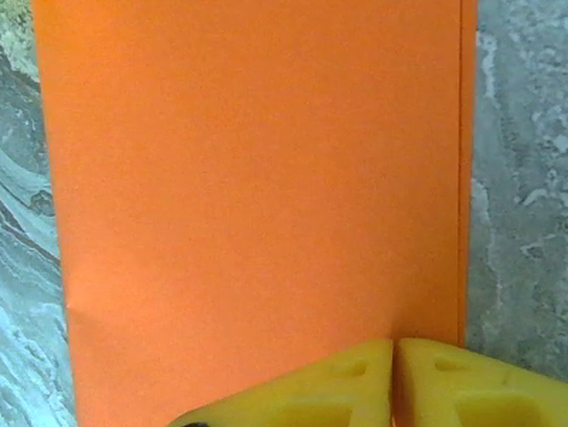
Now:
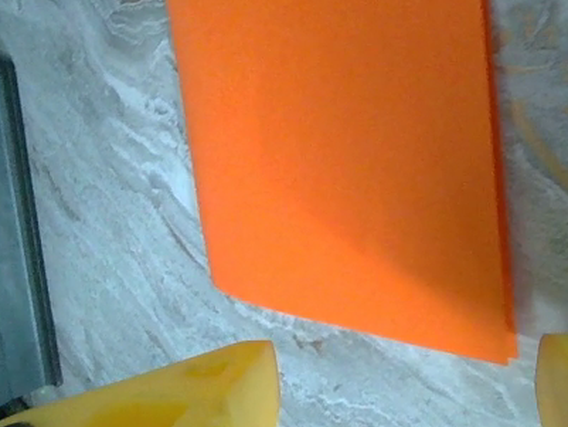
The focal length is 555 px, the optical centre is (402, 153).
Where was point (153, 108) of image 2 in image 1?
[25, 344]
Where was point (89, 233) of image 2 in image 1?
out of view
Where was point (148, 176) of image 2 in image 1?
[2, 389]
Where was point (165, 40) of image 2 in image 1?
[56, 305]
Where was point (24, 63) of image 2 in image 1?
out of view
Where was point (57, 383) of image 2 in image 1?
out of view
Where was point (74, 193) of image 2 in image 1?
out of view
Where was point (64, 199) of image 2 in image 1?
out of view
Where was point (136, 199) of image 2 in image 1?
out of view
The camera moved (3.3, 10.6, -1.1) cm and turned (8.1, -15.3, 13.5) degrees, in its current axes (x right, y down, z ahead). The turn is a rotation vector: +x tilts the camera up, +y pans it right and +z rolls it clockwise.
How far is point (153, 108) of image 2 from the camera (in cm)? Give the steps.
In image 1: (25, 344)
Lens distortion: too large to triangulate
Estimated depth ≈ 17.1 cm
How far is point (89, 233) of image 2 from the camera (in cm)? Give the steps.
In image 1: out of view, so can't triangulate
Estimated depth ≈ 22.8 cm
